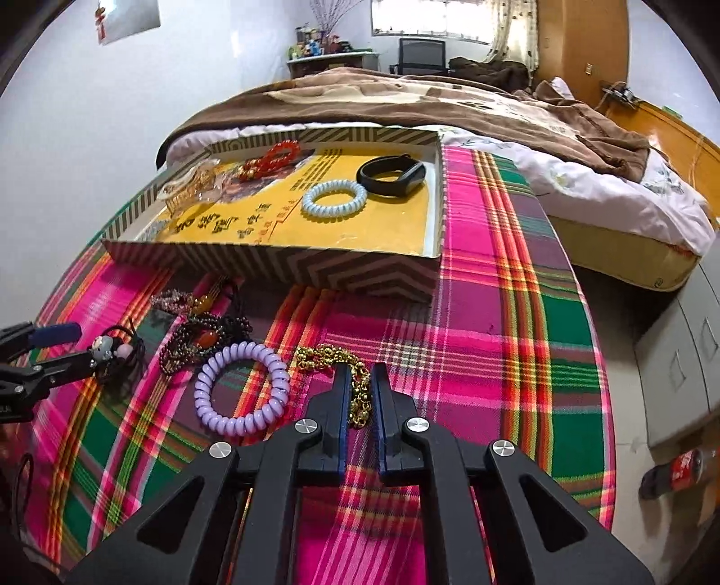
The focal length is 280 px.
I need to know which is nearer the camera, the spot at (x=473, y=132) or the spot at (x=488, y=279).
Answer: The spot at (x=488, y=279), I think.
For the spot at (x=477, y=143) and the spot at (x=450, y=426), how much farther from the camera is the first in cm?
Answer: I'd say 35.8cm.
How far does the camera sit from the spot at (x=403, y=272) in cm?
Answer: I'd estimate 14.0cm.
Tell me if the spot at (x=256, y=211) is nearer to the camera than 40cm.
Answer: Yes
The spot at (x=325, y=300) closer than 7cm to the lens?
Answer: No
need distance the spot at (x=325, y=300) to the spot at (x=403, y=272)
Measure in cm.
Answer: About 5.0cm.
